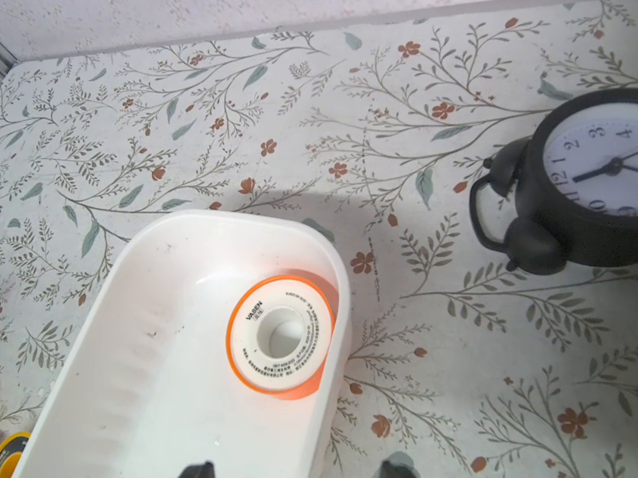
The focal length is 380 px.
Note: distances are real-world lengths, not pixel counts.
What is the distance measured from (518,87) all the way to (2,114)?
645mm

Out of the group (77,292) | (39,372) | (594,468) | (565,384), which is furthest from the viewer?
(77,292)

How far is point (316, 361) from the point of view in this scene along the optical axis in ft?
0.73

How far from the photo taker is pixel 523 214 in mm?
249

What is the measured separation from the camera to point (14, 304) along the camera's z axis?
1.164 ft

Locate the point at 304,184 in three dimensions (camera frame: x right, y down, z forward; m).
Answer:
(-0.013, -0.041, 0.323)

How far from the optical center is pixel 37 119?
0.50m

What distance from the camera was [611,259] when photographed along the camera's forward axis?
0.742 ft

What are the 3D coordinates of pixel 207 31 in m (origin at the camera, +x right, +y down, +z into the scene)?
(-0.142, -0.243, 0.497)

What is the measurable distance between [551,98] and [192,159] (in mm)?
304

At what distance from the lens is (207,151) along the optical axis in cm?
37.6

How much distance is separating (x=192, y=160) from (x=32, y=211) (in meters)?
0.21

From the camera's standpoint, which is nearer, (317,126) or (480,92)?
(480,92)

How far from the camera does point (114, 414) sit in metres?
0.24

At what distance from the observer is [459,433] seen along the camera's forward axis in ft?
0.69

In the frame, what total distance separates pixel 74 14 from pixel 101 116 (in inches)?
7.08

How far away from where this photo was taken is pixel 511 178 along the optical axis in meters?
0.26

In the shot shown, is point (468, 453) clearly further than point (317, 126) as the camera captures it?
No

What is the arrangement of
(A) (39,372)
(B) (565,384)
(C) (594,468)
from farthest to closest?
(A) (39,372), (B) (565,384), (C) (594,468)

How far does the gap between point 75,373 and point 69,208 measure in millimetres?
236

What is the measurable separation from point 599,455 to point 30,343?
1.391ft

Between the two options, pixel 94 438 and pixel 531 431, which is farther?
pixel 94 438

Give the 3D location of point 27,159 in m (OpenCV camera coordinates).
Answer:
(-0.363, -0.092, 0.462)
